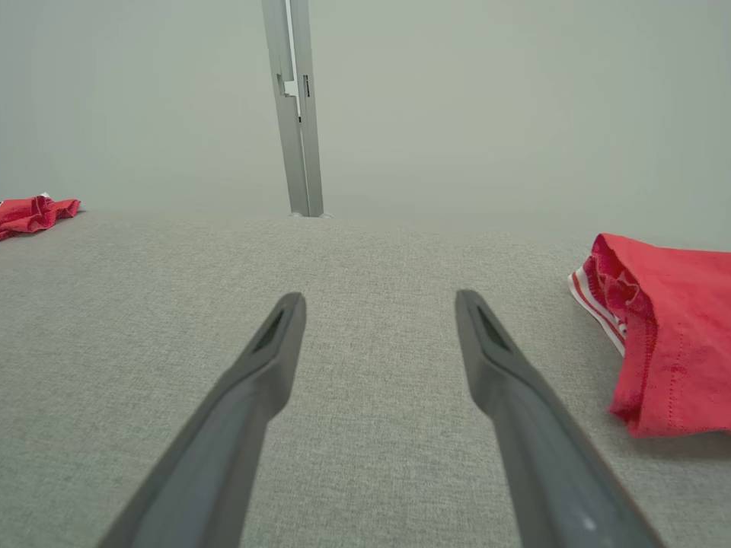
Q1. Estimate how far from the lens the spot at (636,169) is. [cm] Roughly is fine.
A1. ~65 cm

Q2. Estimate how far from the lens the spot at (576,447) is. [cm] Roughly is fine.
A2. ~6 cm

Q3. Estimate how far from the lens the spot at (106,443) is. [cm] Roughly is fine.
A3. ~21 cm

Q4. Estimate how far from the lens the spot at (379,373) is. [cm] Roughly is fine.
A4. ~24 cm

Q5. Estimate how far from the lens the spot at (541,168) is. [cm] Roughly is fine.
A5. ~68 cm

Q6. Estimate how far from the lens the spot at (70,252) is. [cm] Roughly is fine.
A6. ~39 cm

